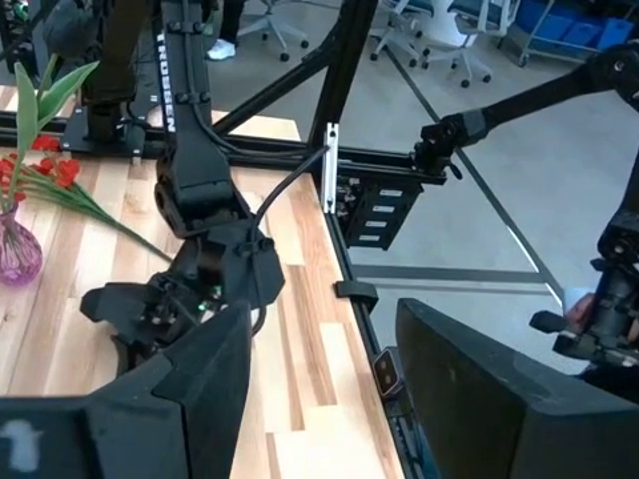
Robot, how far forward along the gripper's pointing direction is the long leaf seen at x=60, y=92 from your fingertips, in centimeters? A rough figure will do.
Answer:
32
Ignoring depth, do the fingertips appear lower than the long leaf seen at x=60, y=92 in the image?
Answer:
yes
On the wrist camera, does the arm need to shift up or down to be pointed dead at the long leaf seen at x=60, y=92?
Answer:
up
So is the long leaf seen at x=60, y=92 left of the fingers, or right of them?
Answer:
left
